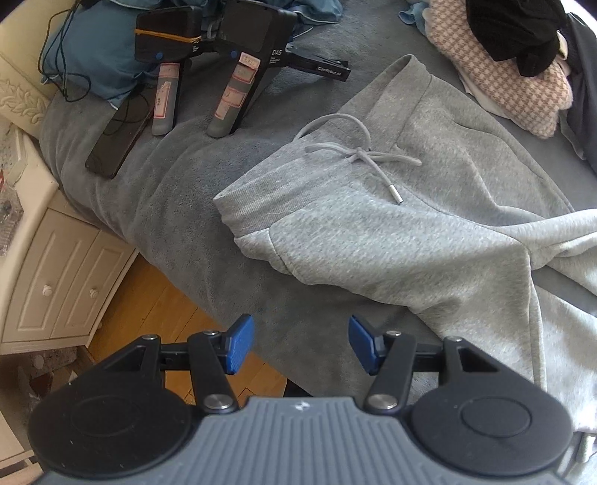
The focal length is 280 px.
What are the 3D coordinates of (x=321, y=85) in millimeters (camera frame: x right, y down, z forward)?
(29, -227, 317)

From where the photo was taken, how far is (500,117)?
0.312m

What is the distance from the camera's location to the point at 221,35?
0.231 metres

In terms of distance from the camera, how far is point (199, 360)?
0.263ft

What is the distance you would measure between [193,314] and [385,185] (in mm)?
704

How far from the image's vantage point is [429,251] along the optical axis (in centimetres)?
25.5

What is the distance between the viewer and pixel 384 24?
342 millimetres

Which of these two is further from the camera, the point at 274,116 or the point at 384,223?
the point at 274,116

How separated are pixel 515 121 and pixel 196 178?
18.43 inches

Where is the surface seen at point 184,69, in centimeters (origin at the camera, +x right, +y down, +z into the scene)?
(-15.9, -26.2, 30.1)

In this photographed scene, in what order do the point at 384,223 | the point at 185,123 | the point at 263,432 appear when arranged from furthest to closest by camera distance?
the point at 185,123 → the point at 384,223 → the point at 263,432

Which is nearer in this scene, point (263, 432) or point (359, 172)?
point (263, 432)

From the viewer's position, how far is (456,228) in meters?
0.253

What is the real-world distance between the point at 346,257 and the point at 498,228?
0.573 ft

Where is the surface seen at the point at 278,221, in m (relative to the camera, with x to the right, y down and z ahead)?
(-0.020, -0.034, 0.262)

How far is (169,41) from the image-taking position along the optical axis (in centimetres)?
22.9

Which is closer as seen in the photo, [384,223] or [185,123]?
[384,223]

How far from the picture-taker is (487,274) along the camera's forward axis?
0.809ft

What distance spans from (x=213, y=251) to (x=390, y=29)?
459 millimetres

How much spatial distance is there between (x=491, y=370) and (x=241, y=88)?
34.1cm

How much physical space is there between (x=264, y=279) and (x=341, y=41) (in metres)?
0.374

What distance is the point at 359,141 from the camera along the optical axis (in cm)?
27.6

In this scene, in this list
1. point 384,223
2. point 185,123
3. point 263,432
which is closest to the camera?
point 263,432
